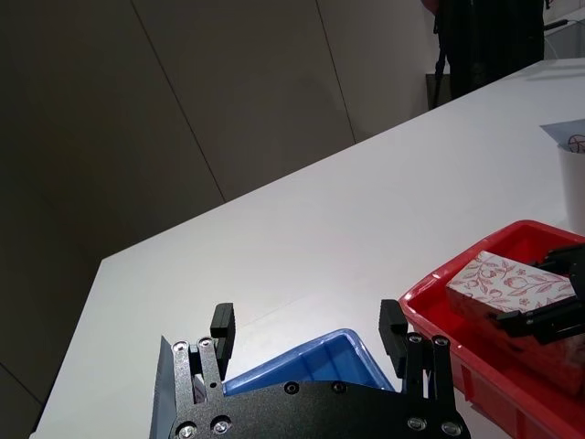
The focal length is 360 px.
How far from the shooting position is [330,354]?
1.107 feet

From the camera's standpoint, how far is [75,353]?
651 millimetres

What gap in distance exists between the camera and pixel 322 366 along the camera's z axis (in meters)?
0.336
